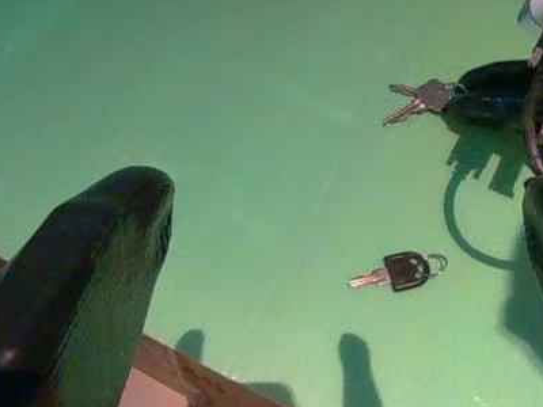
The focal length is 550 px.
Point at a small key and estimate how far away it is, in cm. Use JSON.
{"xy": [403, 272], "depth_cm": 29.3}
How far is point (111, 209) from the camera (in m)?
0.076
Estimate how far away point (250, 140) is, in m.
0.356
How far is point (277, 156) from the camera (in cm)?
34.7
